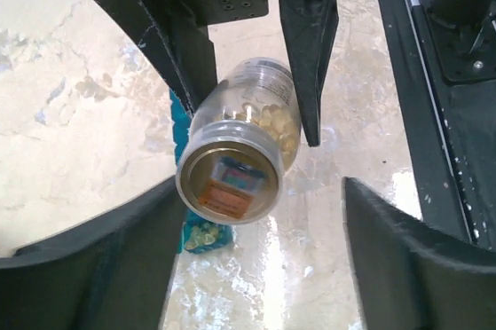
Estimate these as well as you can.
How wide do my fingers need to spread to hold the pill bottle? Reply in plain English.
Something like 0.046 m.
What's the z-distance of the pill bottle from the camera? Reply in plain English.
The pill bottle sits about 0.123 m away.
